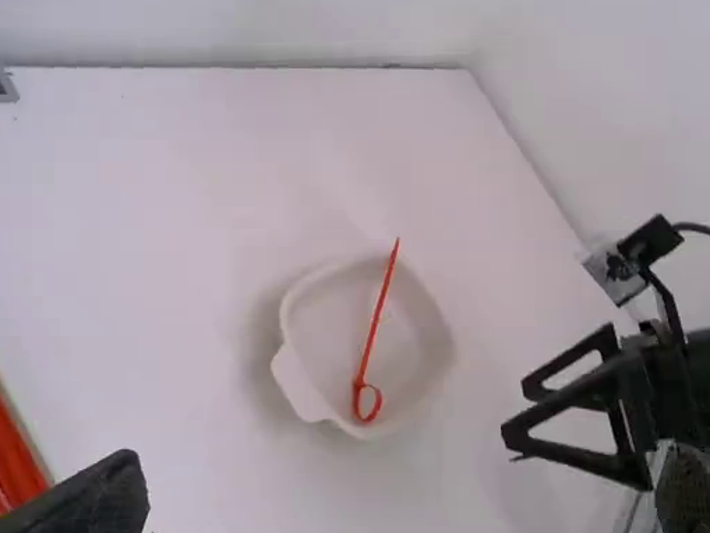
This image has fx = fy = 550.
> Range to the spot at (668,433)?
About 273 millimeters
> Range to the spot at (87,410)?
About 350 millimeters
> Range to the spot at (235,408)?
About 409 millimeters
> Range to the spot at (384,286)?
About 547 millimeters
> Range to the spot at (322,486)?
About 420 millimeters
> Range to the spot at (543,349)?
About 706 millimeters
